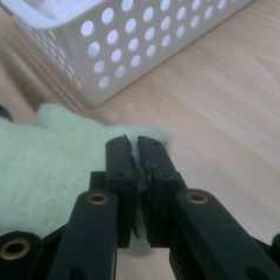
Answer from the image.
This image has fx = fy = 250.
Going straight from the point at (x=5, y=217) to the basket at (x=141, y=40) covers 14.4cm.
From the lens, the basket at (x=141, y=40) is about 17.9cm away.
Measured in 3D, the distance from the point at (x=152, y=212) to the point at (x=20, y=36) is 27.2cm.
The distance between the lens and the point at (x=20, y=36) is 26.9cm.
